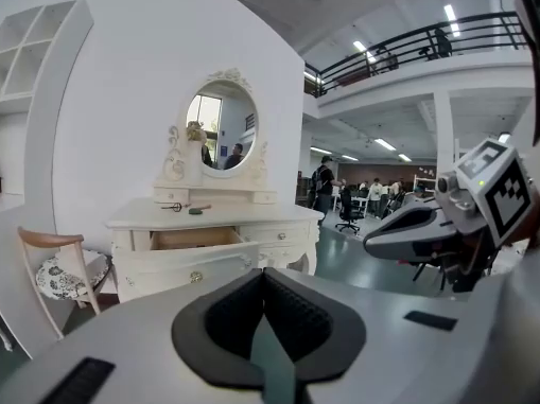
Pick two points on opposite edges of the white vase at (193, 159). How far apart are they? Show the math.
Real size ≈ 23.0 cm
Opposite edges: (193, 141), (193, 185)
Size in pixels = 185 - 141 = 44 px
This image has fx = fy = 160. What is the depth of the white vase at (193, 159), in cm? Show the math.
Depth = focal length · real size / size in pixels = 160 · 23.0 / 44 = 83.6 cm
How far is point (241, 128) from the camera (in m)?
1.029
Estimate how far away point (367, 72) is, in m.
2.268
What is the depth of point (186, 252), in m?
0.376
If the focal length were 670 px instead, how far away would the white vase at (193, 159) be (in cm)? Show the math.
Depth = focal length · real size / size in pixels = 670 · 23.0 / 44 = 350.2 cm
